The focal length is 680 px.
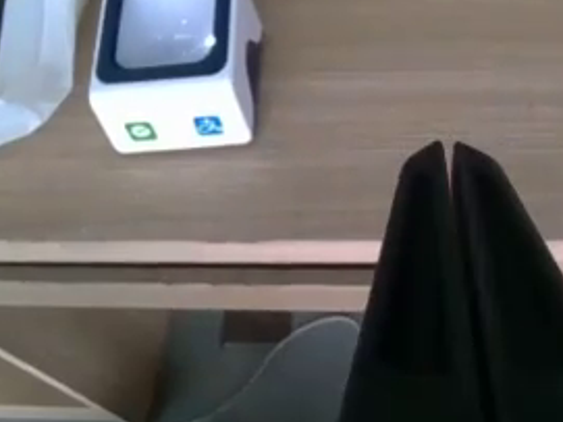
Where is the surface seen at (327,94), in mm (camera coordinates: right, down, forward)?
(33, -82, 477)

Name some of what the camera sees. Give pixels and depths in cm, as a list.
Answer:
- scanner [171,55]: 44.4 cm

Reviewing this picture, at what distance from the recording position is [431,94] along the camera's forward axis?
461mm

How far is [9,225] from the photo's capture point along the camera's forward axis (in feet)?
1.518

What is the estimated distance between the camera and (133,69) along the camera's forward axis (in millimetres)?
441

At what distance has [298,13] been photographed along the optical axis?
1.721 feet

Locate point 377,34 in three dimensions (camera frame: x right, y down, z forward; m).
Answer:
(0.072, -0.132, 0.499)

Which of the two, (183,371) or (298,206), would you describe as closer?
(298,206)

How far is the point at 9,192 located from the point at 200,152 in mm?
126

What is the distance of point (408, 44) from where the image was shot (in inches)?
19.24

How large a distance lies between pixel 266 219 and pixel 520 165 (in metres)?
0.165

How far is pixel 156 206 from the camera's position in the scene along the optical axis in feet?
1.481

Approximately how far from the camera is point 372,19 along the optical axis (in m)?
0.507

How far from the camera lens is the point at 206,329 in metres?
1.151

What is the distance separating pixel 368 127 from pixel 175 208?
0.137 m

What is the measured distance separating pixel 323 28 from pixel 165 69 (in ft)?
0.451
